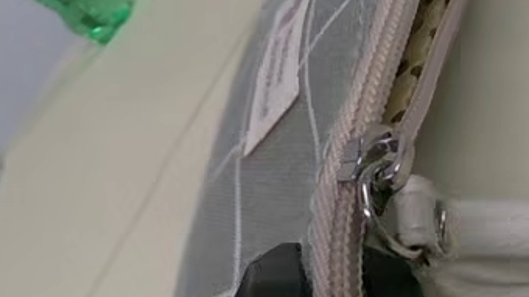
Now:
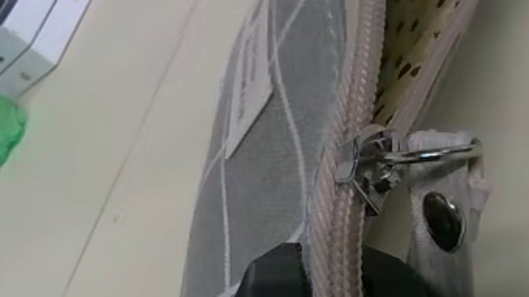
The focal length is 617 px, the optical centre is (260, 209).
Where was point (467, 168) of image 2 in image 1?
moved
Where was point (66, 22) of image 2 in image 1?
out of view
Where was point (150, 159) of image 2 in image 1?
hidden
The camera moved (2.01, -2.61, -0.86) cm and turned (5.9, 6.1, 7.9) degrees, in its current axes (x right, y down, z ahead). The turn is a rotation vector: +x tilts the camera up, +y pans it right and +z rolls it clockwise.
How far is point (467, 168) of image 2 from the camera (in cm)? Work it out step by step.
In image 1: it moved, so can't triangulate
Depth ≈ 7.2 cm
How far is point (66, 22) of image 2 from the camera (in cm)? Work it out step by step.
In image 1: out of view, so can't triangulate
Depth ≈ 54.8 cm
